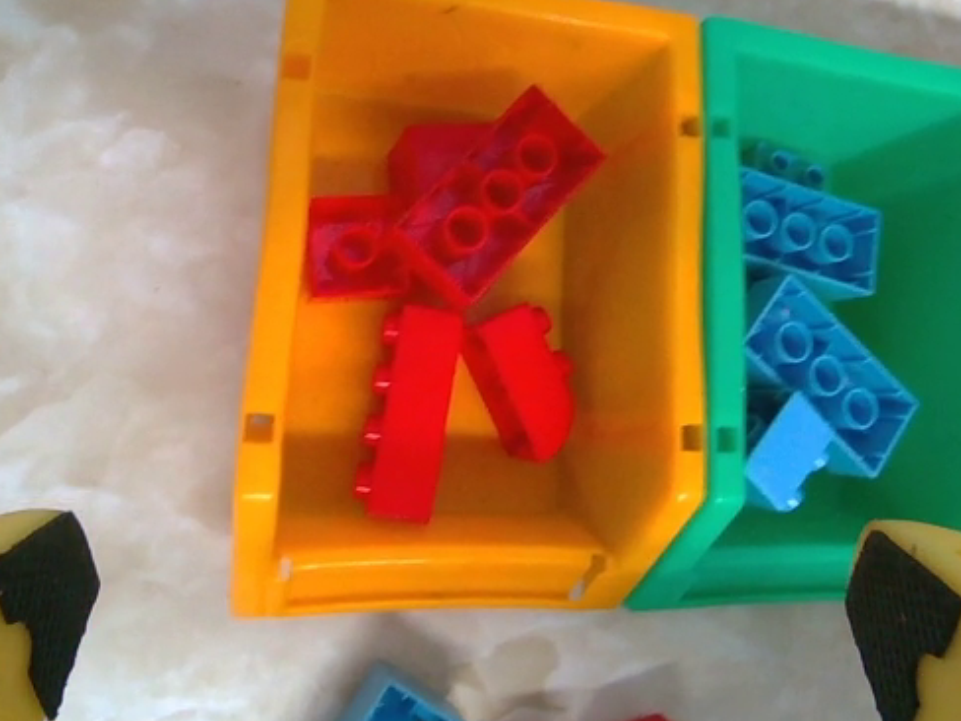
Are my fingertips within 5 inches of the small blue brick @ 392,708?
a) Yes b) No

b)

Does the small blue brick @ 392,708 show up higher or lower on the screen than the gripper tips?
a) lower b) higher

a)

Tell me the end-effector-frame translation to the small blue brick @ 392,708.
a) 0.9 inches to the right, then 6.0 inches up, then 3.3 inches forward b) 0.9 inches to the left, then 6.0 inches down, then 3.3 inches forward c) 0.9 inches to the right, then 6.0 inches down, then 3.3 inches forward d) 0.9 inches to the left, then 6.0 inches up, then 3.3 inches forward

b)

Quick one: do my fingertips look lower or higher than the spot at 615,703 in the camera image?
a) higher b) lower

a)

